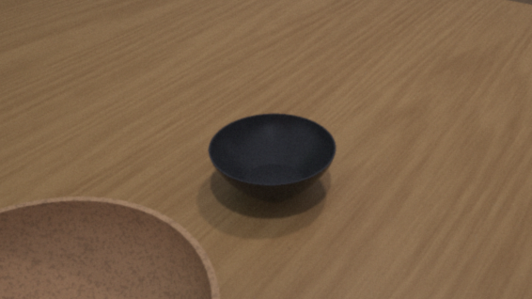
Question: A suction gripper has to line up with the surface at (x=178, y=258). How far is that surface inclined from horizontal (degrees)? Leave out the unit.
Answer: 71

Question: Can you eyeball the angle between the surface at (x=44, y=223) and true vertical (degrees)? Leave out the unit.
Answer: 10

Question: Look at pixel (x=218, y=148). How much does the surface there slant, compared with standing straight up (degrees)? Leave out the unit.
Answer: 26

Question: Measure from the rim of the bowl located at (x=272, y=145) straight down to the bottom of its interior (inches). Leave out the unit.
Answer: 1.2

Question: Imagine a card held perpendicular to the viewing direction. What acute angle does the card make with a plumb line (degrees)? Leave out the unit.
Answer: 34

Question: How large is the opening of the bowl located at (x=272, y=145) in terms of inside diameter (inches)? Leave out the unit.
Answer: 3.2

